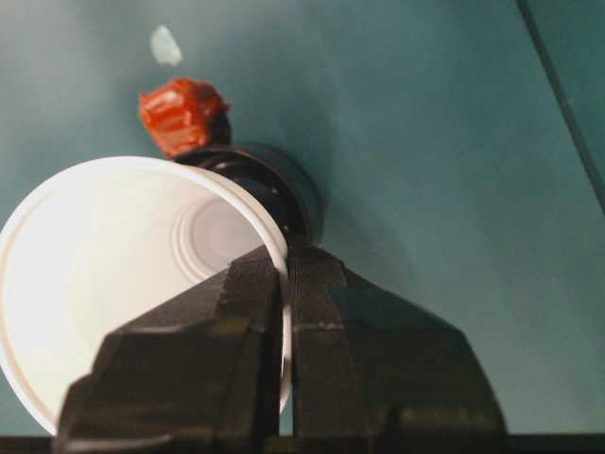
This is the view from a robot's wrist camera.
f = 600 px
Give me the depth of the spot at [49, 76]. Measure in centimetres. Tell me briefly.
The estimated depth of the spot at [49, 76] from the camera is 28.4 cm.
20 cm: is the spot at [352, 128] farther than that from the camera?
Yes
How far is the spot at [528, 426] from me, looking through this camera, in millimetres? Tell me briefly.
The spot at [528, 426] sits 295 mm from the camera.
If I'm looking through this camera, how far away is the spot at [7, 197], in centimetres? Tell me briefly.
The spot at [7, 197] lies at roughly 29.8 cm from the camera.
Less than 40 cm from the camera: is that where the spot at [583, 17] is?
Yes
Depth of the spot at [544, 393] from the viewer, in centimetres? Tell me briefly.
The spot at [544, 393] appears at a camera distance of 29.1 cm.
